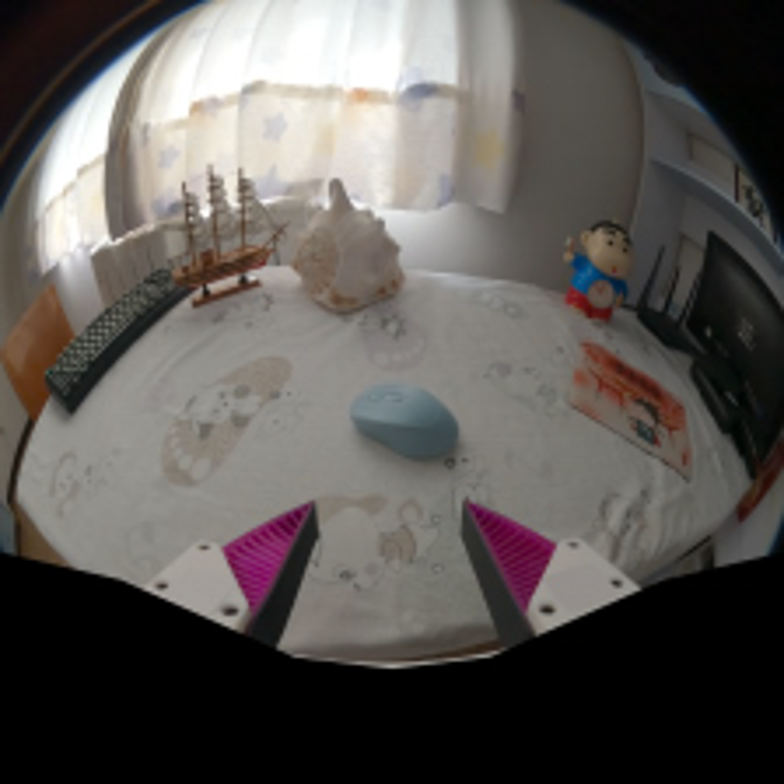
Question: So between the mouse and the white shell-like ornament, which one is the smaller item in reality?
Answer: the mouse

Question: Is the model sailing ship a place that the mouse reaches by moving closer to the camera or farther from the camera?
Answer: farther

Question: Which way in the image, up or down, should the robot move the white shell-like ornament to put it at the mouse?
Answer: down

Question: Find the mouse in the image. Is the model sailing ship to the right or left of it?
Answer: left

